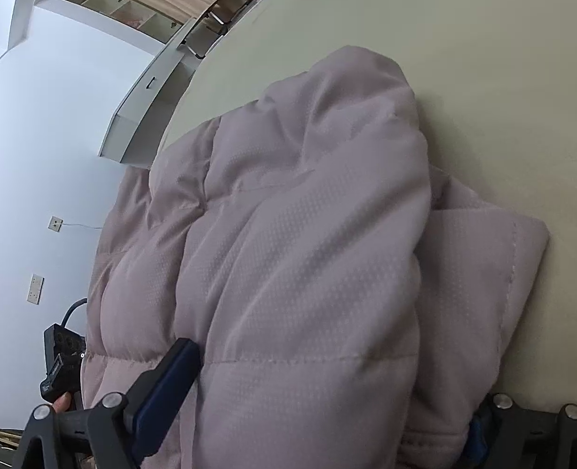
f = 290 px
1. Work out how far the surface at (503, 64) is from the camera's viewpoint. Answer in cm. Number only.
10.8
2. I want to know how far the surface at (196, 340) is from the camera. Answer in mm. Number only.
105
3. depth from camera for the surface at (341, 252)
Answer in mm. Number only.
73
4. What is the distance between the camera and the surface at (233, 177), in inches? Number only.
5.4
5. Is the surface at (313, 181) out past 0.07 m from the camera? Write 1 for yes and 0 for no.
1
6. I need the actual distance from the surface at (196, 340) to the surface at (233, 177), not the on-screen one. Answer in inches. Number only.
3.1
